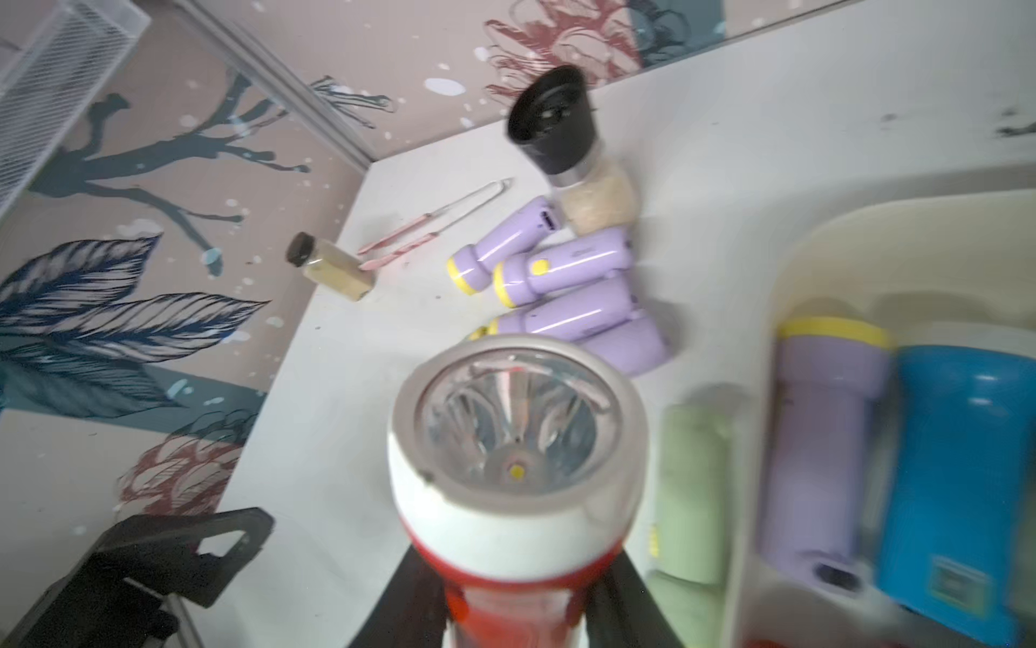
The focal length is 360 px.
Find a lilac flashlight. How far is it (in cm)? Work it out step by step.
Pixel: (577, 262)
Edges: (494, 287), (631, 247)
Apparent size = sqrt((631 - 494)**2 + (287 - 247)**2) = 143 px
Actual size ~ 12.2 cm
Depth = focal length * actual size / apparent size = 360 * 12.2 / 143 = 30.7 cm
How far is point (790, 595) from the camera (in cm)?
18.9
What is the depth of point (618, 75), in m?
0.444
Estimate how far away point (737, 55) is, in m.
0.334
